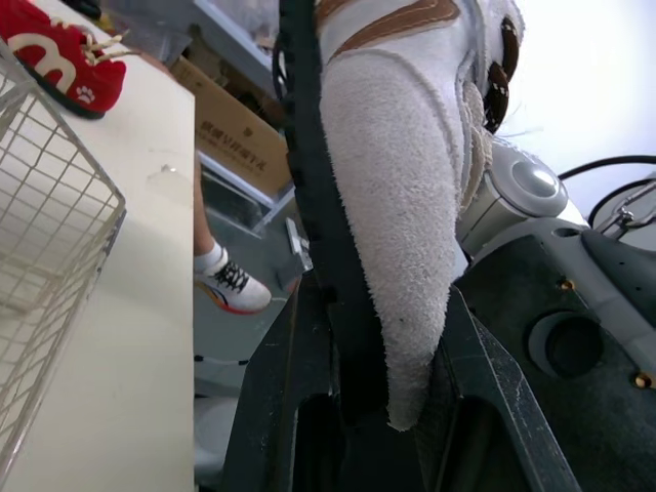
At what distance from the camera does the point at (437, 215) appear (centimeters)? 6.5 centimeters
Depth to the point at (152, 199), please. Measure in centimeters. 43.5 centimeters
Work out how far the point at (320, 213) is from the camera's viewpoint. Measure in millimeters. 70 millimeters
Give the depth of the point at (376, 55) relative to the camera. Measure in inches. 3.1 inches
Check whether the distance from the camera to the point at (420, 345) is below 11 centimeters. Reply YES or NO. YES
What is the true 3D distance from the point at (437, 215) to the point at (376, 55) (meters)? 0.036 meters
